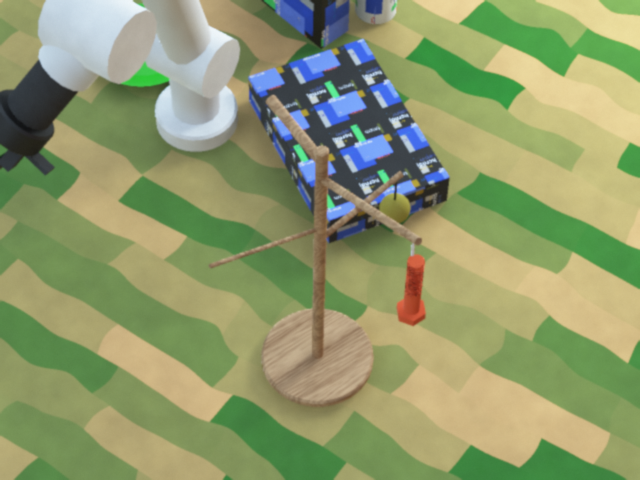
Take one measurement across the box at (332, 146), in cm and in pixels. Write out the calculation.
Real size ≈ 19.9 cm
Edges: (289, 171), (404, 106)
Size in the image = √((404 - 289)² + (171 - 106)²) = 132 px
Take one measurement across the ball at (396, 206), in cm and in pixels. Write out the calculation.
Real size ≈ 3.7 cm
Edges: (383, 198), (408, 214)
Size in the image = √((408 - 383)² + (214 - 198)²) = 30 px
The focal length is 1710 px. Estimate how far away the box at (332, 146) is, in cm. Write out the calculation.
Depth = focal length × real size / size in the image = 1710 × 19.9 / 132 = 257.8 cm
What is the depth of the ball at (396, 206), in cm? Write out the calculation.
Depth = focal length × real size / size in the image = 1710 × 3.7 / 30 = 210.9 cm
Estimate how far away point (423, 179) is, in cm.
247.1
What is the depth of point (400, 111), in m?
2.545
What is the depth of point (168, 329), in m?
2.384
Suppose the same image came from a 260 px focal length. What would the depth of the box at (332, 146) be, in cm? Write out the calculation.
Depth = focal length × real size / size in the image = 260 × 19.9 / 132 = 39.2 cm
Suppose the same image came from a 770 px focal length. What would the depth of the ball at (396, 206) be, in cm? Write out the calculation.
Depth = focal length × real size / size in the image = 770 × 3.7 / 30 = 95.0 cm
